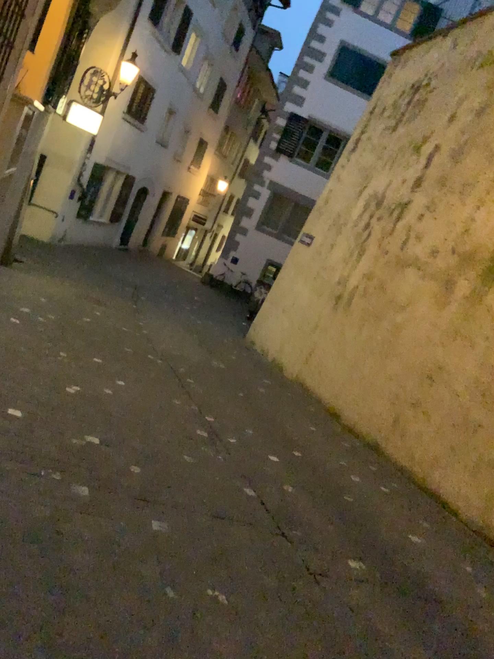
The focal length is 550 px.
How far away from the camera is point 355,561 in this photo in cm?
342

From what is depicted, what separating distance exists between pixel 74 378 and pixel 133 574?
2.63 metres

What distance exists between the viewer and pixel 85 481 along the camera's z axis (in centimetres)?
294

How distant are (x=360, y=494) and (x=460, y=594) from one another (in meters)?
1.41

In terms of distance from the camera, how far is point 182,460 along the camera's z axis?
3961mm

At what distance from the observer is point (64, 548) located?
89.1 inches

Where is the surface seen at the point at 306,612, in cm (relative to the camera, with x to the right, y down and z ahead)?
(29, 139, 262)

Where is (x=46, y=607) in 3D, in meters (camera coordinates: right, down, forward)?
(-0.69, 0.98, 1.89)

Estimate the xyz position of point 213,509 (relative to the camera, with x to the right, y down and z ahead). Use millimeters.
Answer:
(-201, 1148, 3363)

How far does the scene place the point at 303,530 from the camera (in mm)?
3611

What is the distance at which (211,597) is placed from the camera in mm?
2396

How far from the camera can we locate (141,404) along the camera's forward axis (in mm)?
4895

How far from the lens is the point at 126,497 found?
2.99 meters

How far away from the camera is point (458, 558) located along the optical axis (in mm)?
4168
